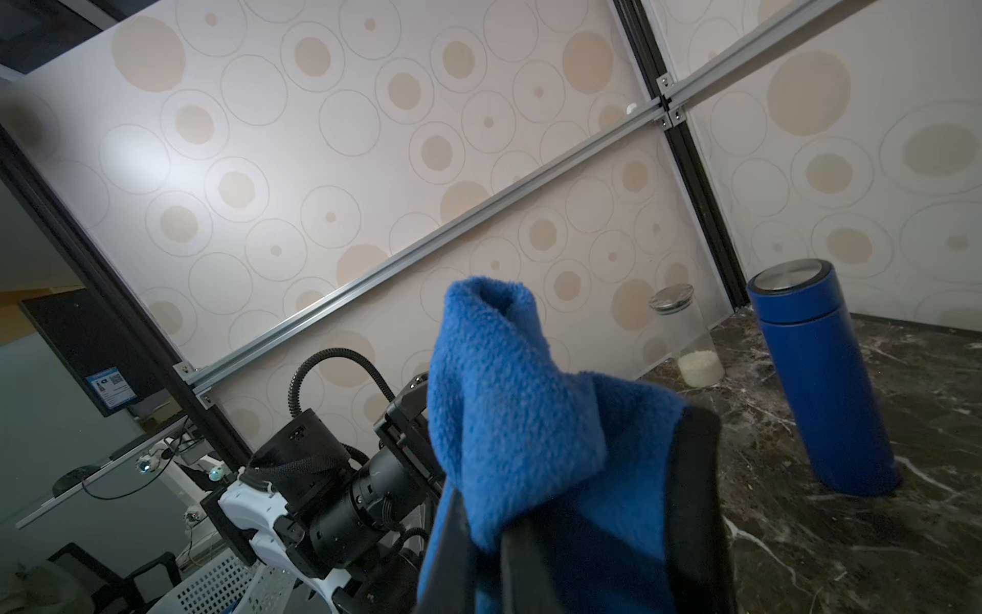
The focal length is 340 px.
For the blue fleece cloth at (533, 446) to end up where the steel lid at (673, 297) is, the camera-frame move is 28.5 cm to the right, 3.8 cm up and 47.8 cm forward.
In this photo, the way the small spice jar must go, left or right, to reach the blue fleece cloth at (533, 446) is left.
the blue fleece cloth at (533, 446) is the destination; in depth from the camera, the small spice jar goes closer
